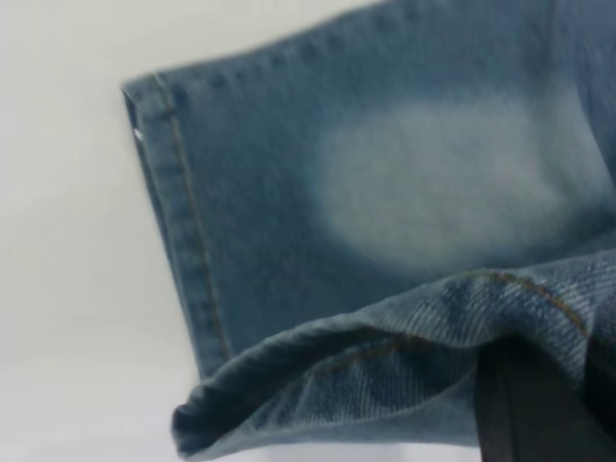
### Estimate depth: point (312,143).
0.318 m.

### For this image, is point (6,234) less than 0.7 m away from the camera?
Yes.

### Tell me the distance between the camera and point (178,351).
0.296 m.

### how far is point (35,132) from point (178,351) in real life
0.143 m.

### If I'm looking through this camera, how far away is point (35,132)?
0.321 m.

### How far away from the viewer does point (27,326) sit?
0.293 m.

### At what distance from the camera does point (144,35) appear?
0.342 m.

### Tell me the distance between the camera and point (99,245).
0.307 m.

